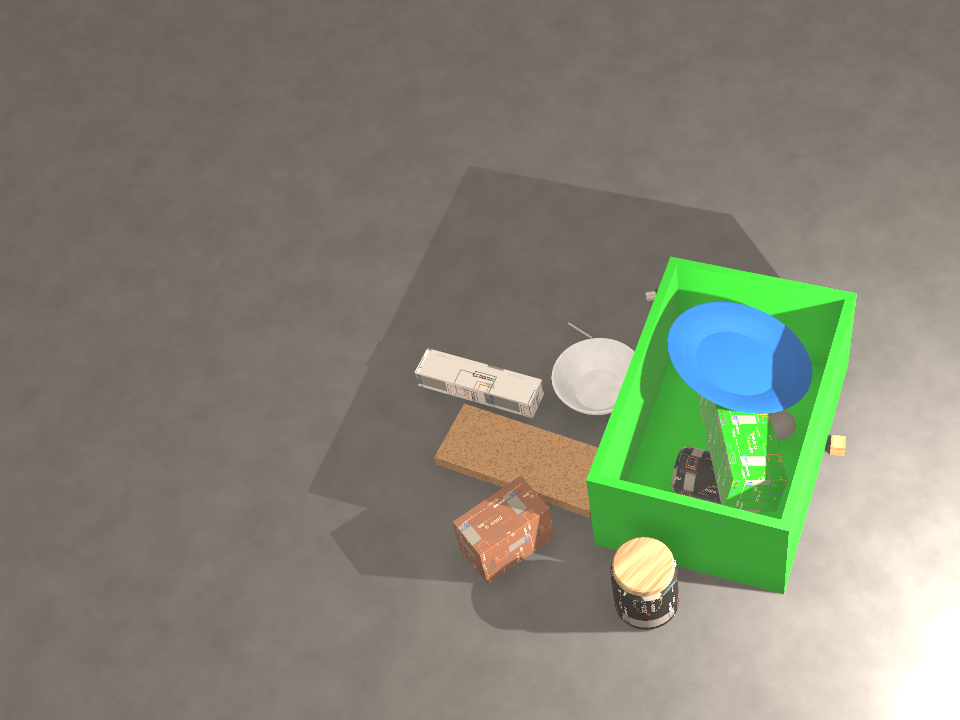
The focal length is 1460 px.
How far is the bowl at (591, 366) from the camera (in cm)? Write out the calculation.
Physical span ≈ 11.4 cm
Edges: (575, 409), (602, 338)
Span in the image = sqrt((602 - 575)^2 + (409 - 338)^2) = 76 px
Depth = focal length * physical span / span in the image = 1460 * 11.4 / 76 = 219.0 cm
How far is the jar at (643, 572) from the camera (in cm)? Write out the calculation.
Physical span ≈ 12.4 cm
Edges: (639, 537), (651, 628)
Span in the image = sqrt((651 - 639)^2 + (628 - 537)^2) = 92 px
Depth = focal length * physical span / span in the image = 1460 * 12.4 / 92 = 196.8 cm
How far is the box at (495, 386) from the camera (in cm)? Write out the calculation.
Physical span ≈ 19.1 cm
Edges: (419, 365), (540, 399)
Span in the image = sqrt((540 - 419)^2 + (399 - 365)^2) = 126 px
Depth = focal length * physical span / span in the image = 1460 * 19.1 / 126 = 221.3 cm
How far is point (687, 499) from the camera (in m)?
1.821
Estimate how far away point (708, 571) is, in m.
1.937
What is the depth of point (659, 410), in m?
2.102
